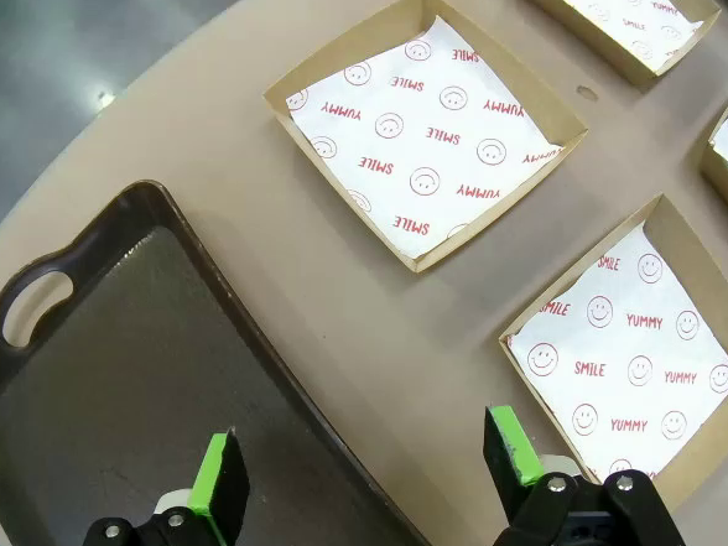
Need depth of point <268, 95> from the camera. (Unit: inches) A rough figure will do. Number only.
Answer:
10
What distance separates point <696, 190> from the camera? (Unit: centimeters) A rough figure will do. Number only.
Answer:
24
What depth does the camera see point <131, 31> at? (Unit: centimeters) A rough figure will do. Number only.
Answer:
113
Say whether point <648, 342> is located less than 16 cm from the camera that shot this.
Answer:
No.
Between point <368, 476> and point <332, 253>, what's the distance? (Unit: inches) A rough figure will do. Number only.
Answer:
5
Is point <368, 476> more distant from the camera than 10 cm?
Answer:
Yes.
